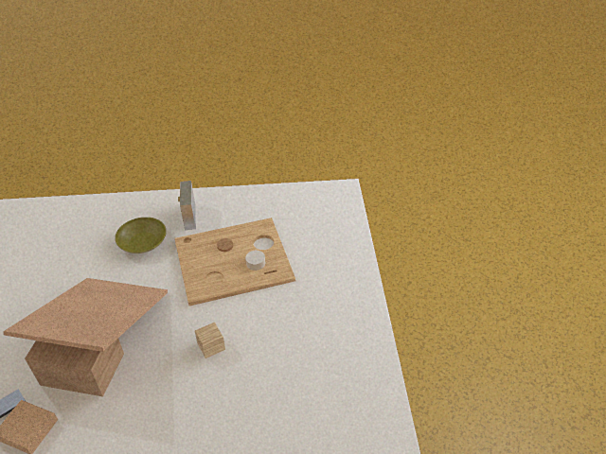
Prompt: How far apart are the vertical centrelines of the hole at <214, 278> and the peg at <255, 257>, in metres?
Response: About 0.08 meters

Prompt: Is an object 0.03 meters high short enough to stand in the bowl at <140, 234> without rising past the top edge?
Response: Nope

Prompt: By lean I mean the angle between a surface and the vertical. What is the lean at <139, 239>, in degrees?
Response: About 90 degrees

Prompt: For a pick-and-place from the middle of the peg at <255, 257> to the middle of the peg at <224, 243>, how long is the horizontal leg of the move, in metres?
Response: About 0.08 meters

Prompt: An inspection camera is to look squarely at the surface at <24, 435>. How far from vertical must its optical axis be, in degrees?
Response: About 0 degrees

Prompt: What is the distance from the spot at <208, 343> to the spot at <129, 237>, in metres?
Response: About 0.34 meters

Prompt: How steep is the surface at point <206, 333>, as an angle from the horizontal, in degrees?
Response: About 0 degrees

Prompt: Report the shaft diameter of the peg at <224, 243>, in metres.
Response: About 0.03 meters

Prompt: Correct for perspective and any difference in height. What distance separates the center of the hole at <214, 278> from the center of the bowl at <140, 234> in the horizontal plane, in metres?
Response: About 0.19 meters

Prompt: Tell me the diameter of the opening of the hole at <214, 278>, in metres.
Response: About 0.04 meters

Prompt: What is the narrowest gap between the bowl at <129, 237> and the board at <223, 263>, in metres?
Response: About 0.02 meters

